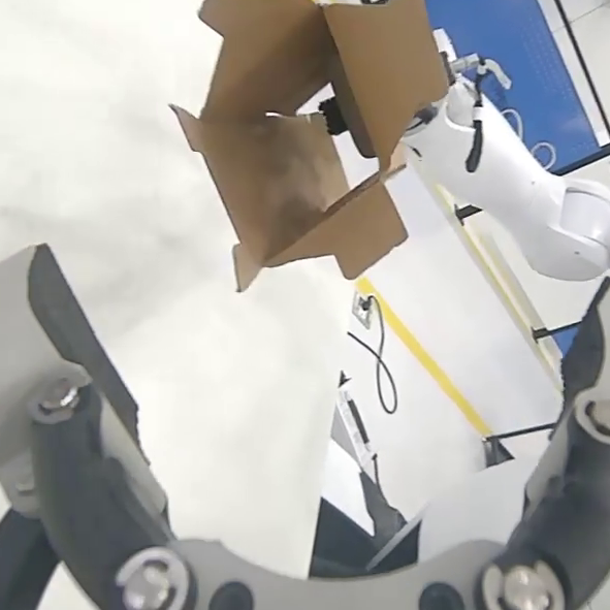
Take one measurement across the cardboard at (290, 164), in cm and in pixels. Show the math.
True size ≈ 12.1 cm
Edge pixels: (263, 267), (334, 4)
Apparent size = √((334 − 263)² + (267 − 4)²) = 272 px
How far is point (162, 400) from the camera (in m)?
0.375
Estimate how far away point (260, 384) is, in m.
0.476
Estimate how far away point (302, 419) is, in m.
0.514
